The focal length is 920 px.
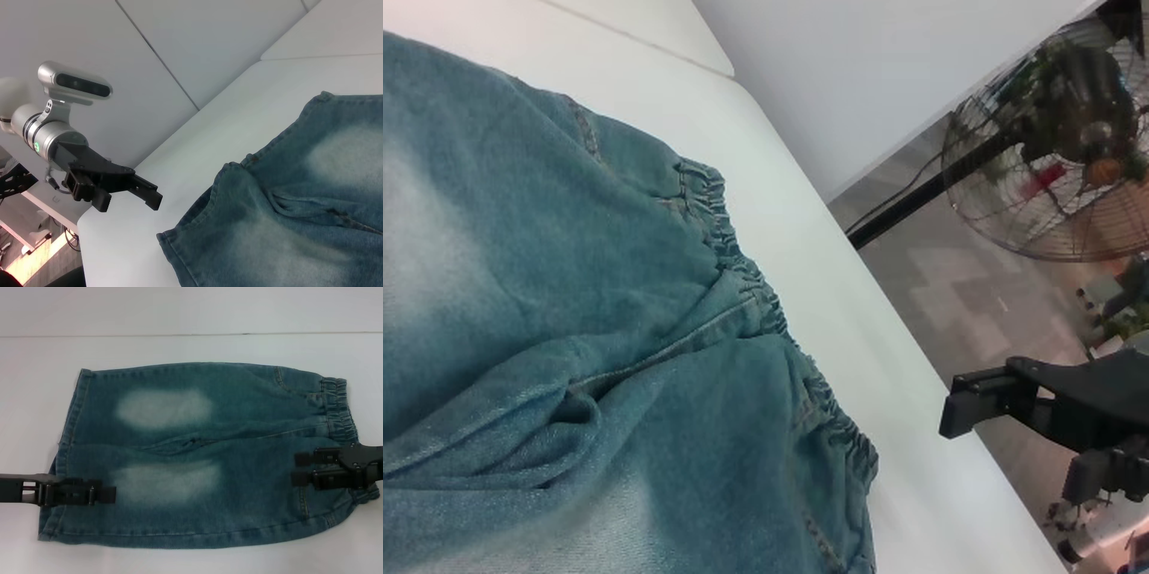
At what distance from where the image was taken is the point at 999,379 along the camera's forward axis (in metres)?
0.528

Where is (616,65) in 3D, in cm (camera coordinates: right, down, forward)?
(-10.8, -16.0, 67.1)

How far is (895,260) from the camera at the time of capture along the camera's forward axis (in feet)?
9.709

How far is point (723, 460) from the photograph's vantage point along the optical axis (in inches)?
17.24

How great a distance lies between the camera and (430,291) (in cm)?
35.0

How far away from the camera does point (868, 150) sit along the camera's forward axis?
95.5 cm

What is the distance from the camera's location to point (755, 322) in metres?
0.531

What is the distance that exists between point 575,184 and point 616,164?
0.052m

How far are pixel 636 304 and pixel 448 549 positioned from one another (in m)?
0.198

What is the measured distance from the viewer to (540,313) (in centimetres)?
39.7

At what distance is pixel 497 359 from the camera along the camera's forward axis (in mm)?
358

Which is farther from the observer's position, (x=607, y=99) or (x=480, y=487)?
(x=607, y=99)

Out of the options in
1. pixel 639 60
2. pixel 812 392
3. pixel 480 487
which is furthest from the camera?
pixel 639 60

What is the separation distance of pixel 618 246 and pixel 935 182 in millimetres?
1517

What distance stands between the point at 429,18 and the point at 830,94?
1.747 ft

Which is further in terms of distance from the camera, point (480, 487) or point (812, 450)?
point (812, 450)

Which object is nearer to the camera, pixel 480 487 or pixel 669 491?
pixel 480 487

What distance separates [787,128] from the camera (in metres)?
0.974

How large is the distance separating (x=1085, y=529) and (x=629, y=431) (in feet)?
4.808

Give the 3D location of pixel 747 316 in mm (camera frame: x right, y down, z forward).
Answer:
(-11, 17, 523)

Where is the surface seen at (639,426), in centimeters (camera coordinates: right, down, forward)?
(-5.3, 5.9, 38.6)

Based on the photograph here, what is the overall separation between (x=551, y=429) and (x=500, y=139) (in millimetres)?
189

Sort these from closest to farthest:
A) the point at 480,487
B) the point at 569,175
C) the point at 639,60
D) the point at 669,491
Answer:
the point at 480,487 → the point at 669,491 → the point at 569,175 → the point at 639,60
